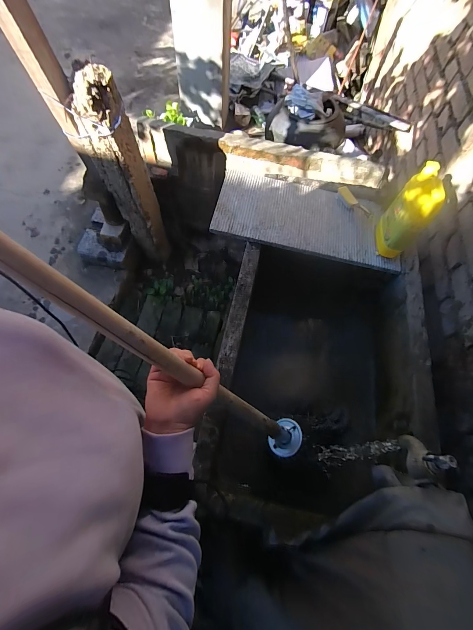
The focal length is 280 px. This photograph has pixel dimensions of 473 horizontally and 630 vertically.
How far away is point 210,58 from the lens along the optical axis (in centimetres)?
153.2

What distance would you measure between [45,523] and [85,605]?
0.067 m

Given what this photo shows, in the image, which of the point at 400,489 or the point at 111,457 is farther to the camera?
the point at 400,489

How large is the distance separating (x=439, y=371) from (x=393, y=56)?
1.941 metres

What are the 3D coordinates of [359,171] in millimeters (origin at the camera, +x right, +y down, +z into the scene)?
(570, -668, 1298)

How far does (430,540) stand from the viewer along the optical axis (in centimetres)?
29.8

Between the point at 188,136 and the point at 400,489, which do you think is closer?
the point at 400,489

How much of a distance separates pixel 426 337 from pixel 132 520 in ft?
2.486

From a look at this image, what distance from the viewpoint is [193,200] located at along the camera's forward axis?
159.1 centimetres

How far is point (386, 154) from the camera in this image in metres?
1.373

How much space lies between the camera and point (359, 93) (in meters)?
2.081

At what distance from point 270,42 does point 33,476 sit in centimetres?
295.5

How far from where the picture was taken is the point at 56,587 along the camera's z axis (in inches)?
6.39

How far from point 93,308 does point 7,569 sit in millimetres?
196

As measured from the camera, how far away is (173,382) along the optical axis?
15.73 inches

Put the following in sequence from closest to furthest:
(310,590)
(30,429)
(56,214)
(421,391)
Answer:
(30,429)
(310,590)
(421,391)
(56,214)

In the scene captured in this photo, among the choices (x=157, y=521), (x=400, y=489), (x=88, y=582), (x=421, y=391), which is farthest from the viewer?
(x=421, y=391)

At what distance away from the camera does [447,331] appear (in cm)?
78.0

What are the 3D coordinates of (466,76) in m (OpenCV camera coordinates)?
(0.758, -0.787, 0.922)

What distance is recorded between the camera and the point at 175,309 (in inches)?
59.19

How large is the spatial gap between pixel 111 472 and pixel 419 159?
4.698 ft

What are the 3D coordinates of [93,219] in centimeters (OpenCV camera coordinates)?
(-78.0, -52.3, 152.5)

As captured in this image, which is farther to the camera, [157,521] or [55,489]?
[157,521]
